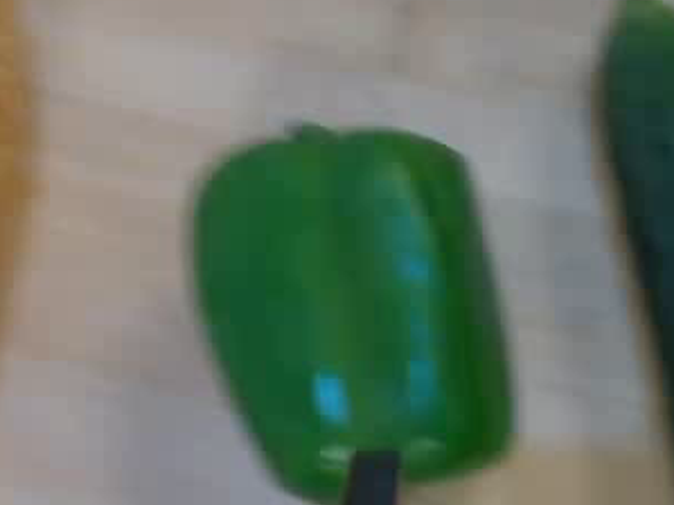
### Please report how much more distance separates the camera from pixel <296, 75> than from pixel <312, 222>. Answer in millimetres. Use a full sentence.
Relative to pixel <312, 222>, pixel <296, 75> is further back by 87 millimeters.

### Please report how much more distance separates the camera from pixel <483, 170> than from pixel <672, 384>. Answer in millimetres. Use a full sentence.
Relative to pixel <672, 384>, pixel <483, 170> is further back by 65 millimeters.

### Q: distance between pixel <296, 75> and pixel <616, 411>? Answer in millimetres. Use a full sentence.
The segment joining pixel <296, 75> and pixel <616, 411> has a length of 129 millimeters.

